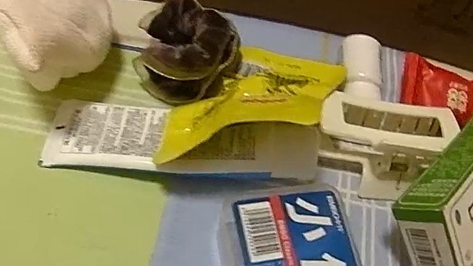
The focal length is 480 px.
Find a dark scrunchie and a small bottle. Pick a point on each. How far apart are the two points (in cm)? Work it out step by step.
Dark scrunchie: at (189, 45), depth ≈ 23.9 cm
Small bottle: at (363, 58), depth ≈ 25.4 cm
Gap across the image ≈ 10.0 cm
Depth gap = 25.4 − 23.9 = 1.5 cm
Distance = √(gap across the image² + depth gap²) = √(10.0² + 1.5²) = 10.1 cm
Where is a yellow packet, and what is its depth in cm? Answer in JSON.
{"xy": [250, 97], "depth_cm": 21.4}
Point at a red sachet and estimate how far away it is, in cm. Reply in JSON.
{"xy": [446, 90], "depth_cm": 25.3}
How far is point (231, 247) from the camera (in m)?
0.21
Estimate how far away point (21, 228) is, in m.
0.22
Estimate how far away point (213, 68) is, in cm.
24.5
